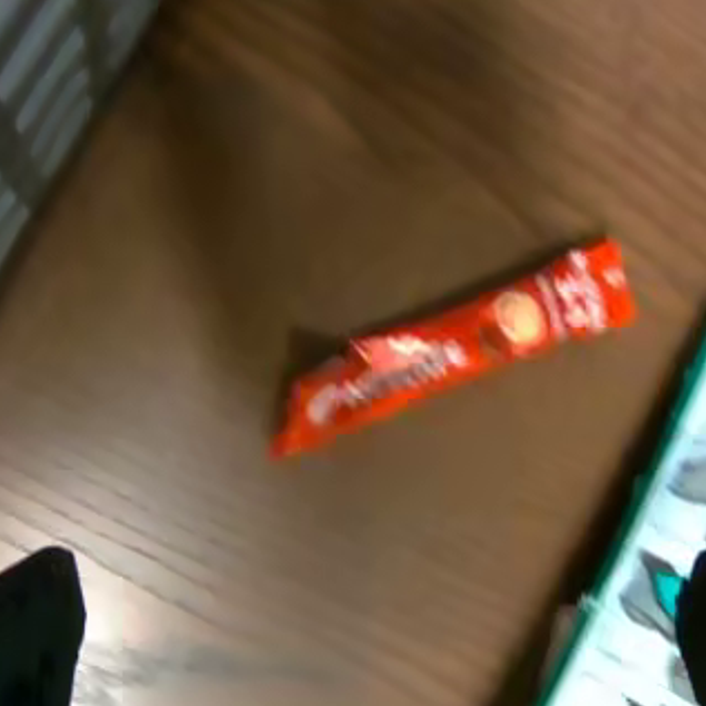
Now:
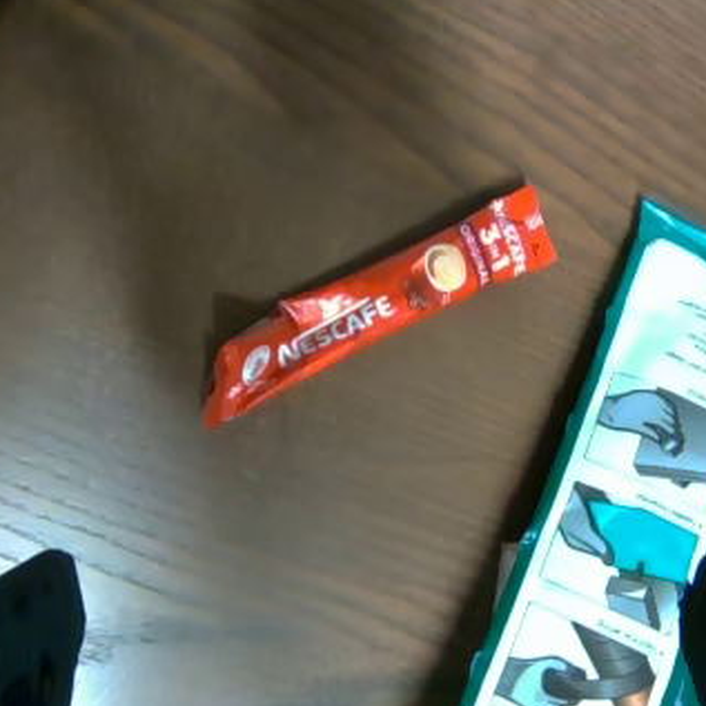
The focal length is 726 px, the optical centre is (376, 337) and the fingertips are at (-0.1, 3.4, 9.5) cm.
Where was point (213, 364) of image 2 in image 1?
[281, 398]
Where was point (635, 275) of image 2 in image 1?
out of view
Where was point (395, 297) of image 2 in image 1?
[467, 344]
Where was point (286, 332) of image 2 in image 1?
[355, 373]
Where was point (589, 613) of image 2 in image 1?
[648, 693]
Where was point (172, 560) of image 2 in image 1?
[223, 589]
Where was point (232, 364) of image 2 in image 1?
[300, 400]
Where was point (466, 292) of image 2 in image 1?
[539, 344]
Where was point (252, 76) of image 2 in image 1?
[339, 114]
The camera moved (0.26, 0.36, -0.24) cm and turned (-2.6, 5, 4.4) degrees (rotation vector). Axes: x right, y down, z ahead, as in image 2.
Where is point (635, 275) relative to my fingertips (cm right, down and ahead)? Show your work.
In image 1: out of view, so can't triangulate
Estimated depth ≈ 30.0 cm
Right of the camera = (x - centre x) * depth / focal length = (635 - 376) * 30.0 / 726 = 10.7 cm
Down from the camera = (y - centre y) * depth / focal length = (275 - 337) * 30.0 / 726 = -2.6 cm
From the fingertips = (right, down, depth) - fingertips = (10.7, -2.6, 30.0) - (-0.1, 3.4, 9.5) = (10.8, -6.0, 20.5) cm
Would the fingertips close on that exact spot? no
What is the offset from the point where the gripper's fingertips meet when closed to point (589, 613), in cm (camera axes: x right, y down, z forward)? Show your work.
In image 1: (648, 693)
Lens distortion: small, but the parallax is too slight for a reliable depth
Estimated depth ≈ 26.3 cm
Right of the camera = (x - centre x) * depth / focal length = (589 - 376) * 26.3 / 726 = 7.7 cm
Down from the camera = (y - centre y) * depth / focal length = (613 - 337) * 26.3 / 726 = 10.0 cm
From the fingertips = (right, down, depth) - fingertips = (7.7, 10.0, 26.3) - (-0.1, 3.4, 9.5) = (7.8, 6.6, 16.8) cm
Would the fingertips close on that exact spot? no
